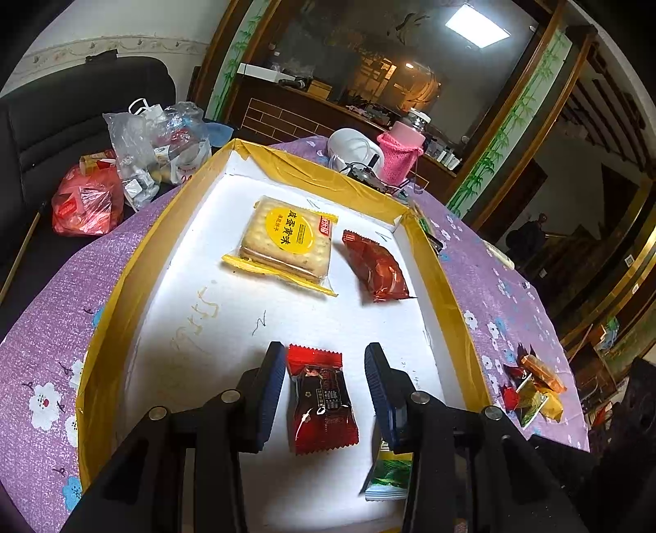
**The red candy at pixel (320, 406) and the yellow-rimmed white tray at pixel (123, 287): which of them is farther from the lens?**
the red candy

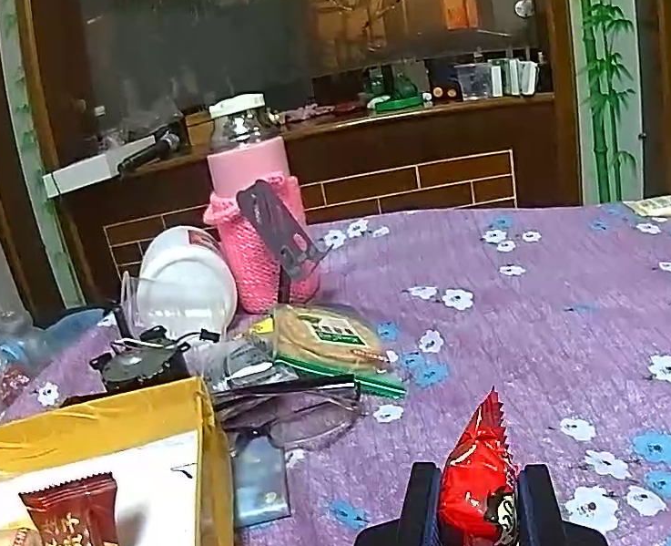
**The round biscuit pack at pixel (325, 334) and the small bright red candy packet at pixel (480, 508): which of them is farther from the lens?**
the round biscuit pack

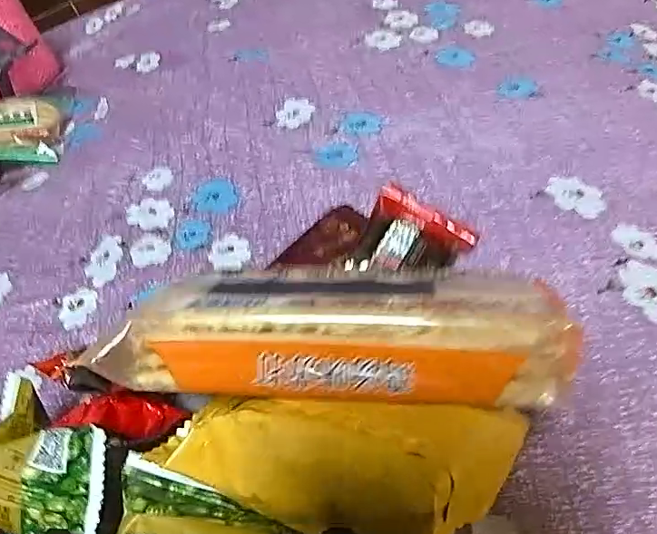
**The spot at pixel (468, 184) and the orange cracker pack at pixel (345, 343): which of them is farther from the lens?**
the spot at pixel (468, 184)

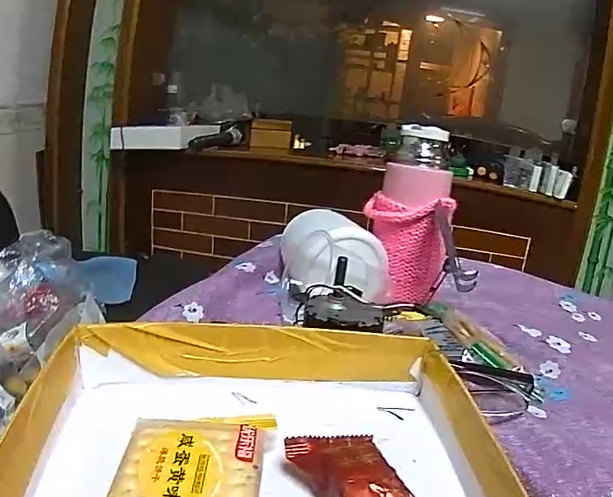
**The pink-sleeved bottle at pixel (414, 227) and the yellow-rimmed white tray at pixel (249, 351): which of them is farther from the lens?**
the pink-sleeved bottle

